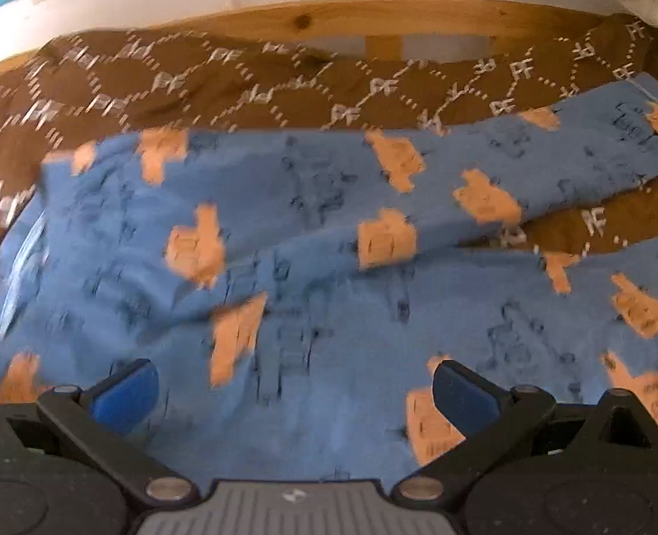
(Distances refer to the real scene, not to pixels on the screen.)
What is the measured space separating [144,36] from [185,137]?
21.2 centimetres

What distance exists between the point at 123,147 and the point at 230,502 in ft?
1.008

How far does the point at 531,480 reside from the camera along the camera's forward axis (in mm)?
59

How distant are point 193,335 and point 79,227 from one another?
4.34 inches

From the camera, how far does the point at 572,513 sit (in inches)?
1.93

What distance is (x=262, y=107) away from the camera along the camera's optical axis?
0.425 m

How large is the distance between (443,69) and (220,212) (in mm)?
382

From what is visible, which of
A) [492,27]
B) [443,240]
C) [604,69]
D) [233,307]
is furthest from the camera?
[492,27]

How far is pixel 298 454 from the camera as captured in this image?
206mm

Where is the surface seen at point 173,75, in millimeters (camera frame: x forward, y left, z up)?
(408, 163, 205)

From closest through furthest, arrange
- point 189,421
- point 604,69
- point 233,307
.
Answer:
point 189,421, point 233,307, point 604,69

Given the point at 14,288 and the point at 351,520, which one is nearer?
the point at 351,520

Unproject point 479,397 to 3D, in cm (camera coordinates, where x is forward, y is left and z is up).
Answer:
(10.6, -4.0, -3.4)

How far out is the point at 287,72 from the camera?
471mm

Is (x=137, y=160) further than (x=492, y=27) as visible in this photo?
No

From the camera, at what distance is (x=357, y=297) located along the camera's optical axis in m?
0.294

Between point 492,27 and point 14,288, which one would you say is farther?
point 492,27

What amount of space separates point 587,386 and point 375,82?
16.51 inches

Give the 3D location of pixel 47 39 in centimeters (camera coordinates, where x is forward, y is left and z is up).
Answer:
(50.4, 43.5, 36.0)

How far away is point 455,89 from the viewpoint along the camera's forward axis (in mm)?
509

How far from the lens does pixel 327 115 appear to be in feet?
1.506

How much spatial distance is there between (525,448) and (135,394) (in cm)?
10.3

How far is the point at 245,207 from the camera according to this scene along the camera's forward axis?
0.339 meters
